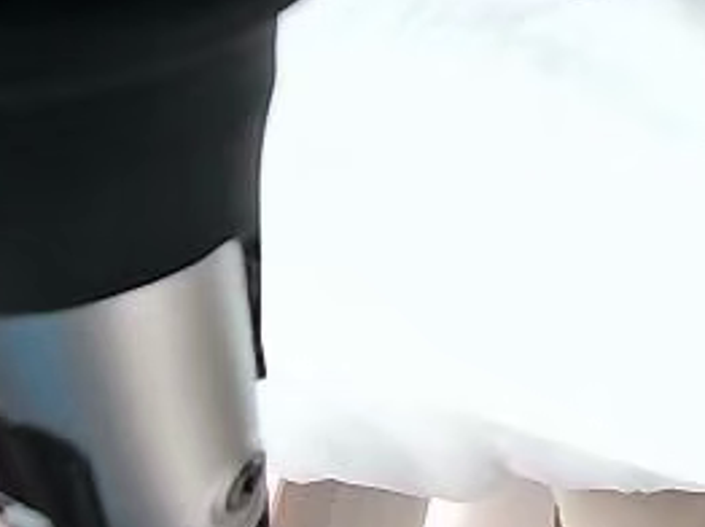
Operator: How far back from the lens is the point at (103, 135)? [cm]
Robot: ~7.8 centimeters
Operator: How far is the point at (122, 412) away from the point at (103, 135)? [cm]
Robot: ~3.5 centimeters
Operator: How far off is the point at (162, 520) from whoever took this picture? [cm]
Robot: ~11.0 centimeters
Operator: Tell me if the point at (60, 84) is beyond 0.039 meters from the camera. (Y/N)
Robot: Y
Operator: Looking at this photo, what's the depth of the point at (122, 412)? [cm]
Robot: ~10.0 centimeters
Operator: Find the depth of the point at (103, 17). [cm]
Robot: ~7.0 centimeters
